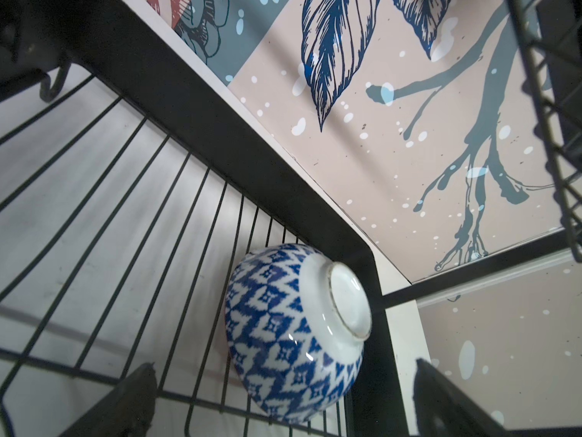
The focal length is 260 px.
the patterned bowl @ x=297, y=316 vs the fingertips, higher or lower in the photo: Higher.
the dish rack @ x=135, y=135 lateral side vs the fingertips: Left.
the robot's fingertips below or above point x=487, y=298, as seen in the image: Below.
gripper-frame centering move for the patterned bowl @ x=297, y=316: Right by 1 centimetre, down by 2 centimetres.
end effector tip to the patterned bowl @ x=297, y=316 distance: 5 centimetres.
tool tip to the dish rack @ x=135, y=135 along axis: 12 centimetres.
